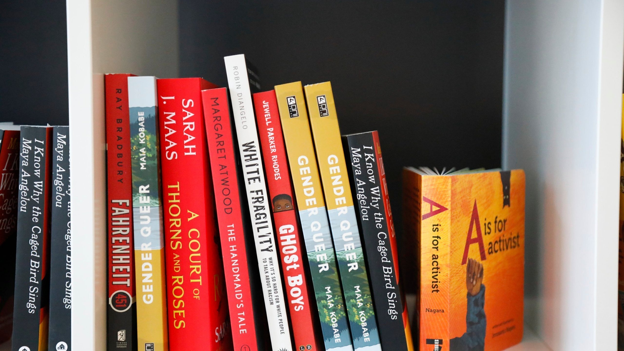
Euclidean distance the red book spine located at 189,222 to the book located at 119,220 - 4.8 cm
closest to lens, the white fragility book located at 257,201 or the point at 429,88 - The white fragility book located at 257,201
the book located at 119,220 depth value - 35.4 cm
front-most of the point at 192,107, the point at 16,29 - The point at 192,107
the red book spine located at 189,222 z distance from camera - 36.0 cm
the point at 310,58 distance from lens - 51.1 cm
